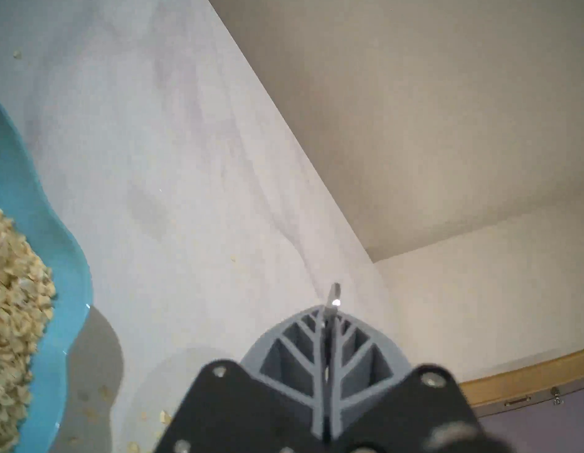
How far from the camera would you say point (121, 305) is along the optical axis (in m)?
0.24

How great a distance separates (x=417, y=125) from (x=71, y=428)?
1.00 meters

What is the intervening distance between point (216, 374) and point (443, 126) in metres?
1.01

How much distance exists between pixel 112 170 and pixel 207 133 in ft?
0.60

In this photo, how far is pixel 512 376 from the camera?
3.002ft

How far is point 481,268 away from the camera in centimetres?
107.5

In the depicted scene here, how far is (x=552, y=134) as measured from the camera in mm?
834

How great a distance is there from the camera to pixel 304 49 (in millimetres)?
771

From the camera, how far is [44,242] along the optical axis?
17.1 centimetres

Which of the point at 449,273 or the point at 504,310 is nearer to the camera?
the point at 504,310

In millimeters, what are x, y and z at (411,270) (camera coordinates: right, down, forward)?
(522, 194, 1257)

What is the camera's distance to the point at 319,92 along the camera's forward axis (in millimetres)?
852

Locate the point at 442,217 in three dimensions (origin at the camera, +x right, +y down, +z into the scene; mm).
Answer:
(613, -38, 1155)

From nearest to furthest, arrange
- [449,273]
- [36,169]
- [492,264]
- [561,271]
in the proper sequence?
[36,169] < [561,271] < [492,264] < [449,273]

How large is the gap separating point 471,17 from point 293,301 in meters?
0.82

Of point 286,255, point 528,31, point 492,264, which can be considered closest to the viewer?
point 286,255

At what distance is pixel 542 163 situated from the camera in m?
0.92

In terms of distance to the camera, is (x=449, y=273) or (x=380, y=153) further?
(x=449, y=273)

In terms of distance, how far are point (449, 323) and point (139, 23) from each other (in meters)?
1.19

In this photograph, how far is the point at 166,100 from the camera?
374mm

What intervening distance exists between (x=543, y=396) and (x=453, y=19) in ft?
6.64

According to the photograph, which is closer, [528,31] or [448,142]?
[528,31]

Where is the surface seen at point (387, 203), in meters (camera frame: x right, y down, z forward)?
(0.368, -0.089, 1.126)
